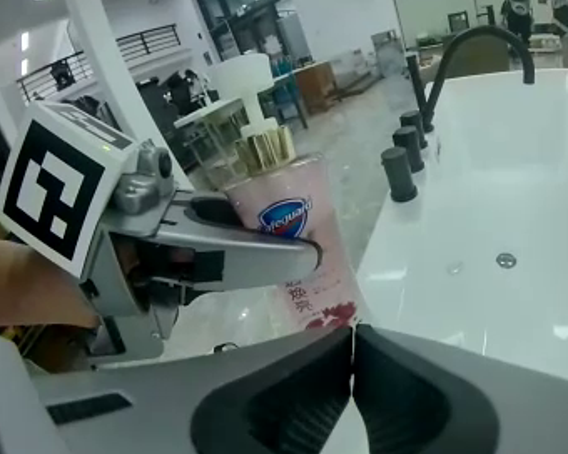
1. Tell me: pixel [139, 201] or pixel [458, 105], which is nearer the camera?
Pixel [139, 201]
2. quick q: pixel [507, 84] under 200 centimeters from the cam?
Yes
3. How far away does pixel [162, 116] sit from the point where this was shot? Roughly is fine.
241 centimeters
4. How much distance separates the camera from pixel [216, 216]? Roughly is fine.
20 centimeters
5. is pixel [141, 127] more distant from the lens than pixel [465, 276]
Yes
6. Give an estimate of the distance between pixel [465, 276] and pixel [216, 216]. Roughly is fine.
77 centimeters
